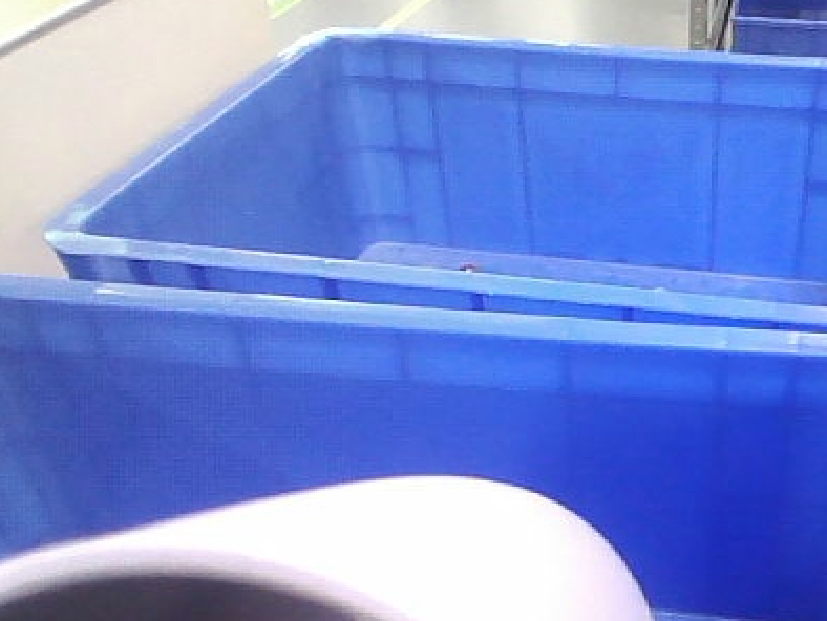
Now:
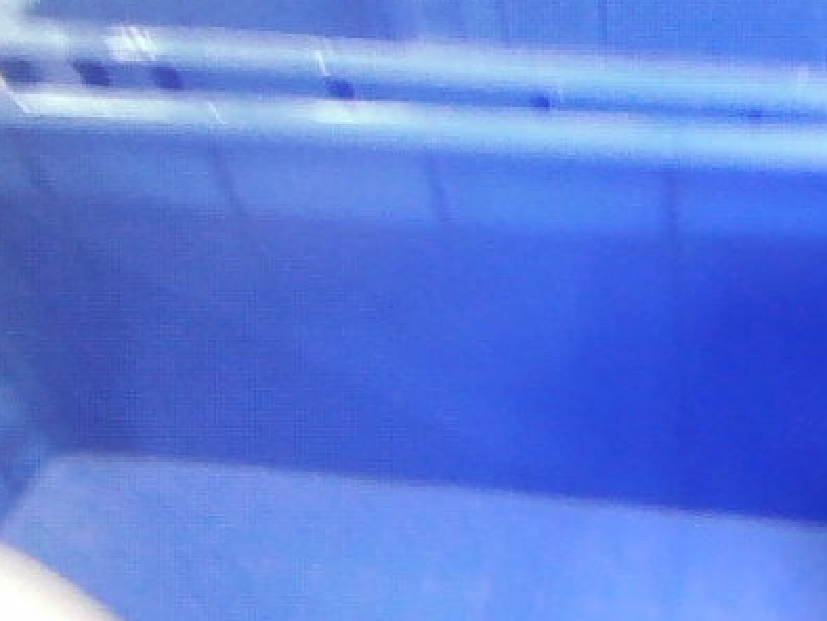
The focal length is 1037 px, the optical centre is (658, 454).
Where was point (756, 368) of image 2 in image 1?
[630, 488]
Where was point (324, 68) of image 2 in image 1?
[319, 271]
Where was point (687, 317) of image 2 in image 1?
[579, 450]
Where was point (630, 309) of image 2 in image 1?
[537, 443]
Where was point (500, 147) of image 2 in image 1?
[447, 328]
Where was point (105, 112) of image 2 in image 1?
[160, 297]
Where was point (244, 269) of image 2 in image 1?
[248, 411]
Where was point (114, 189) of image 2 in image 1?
[157, 351]
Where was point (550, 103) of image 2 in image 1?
[483, 298]
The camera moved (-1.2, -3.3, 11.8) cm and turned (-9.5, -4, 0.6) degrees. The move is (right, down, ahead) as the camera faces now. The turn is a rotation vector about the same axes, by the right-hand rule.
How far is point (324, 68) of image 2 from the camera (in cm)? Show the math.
Match in image 1: (319, 271)
Lens distortion: small
Corrected for the turn = (319, 271) rotated by (9.5, 4, -0.6) degrees = (382, 96)
Disparity in x = 382 - 324 = 58 px
Pixels from centre = 382 - 658 = -276 px
Depth = (focal length * move right - pixels from centre * move ahead) / disparity = (1037 * (-1.2) - (-276) * 11.8) / 58 = (-1244.4 - (-3256.8)) / 58 = 2012.4 / 58 = 34.7 cm
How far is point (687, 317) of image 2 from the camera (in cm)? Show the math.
Match in image 1: (579, 450)
Lens distortion: small
Corrected for the turn = (579, 450) rotated by (9.5, 4, -0.6) degrees = (650, 277)
Disparity in y = 277 - 317 = -40 px
Pixels from centre = 277 - 454 = -177 px
Depth = (focal length * move down - pixels from centre * move ahead) / disparity = (1037 * (-3.3) - (-177) * 11.8) / (-40) = (-3422.1 - (-2088.6)) / (-40) = -1333.5 / (-40) = 33.3 cm
